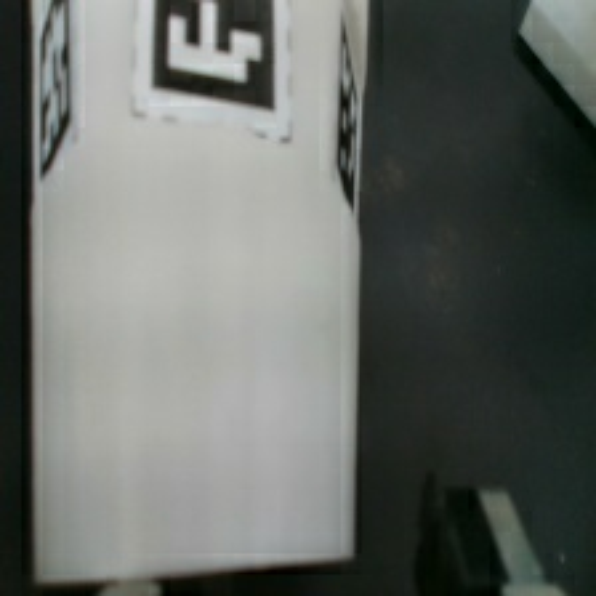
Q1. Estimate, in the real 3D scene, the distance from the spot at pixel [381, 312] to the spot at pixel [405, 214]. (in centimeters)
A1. About 2.4 cm, straight-line.

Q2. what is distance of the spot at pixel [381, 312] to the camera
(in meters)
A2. The depth is 0.138 m.

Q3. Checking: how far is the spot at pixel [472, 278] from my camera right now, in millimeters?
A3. Approximately 142 mm.

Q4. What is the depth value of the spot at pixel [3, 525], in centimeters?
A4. Somewhere near 11.3 cm.

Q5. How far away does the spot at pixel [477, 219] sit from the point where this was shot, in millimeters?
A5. The spot at pixel [477, 219] sits about 149 mm away.

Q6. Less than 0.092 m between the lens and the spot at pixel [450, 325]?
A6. No.

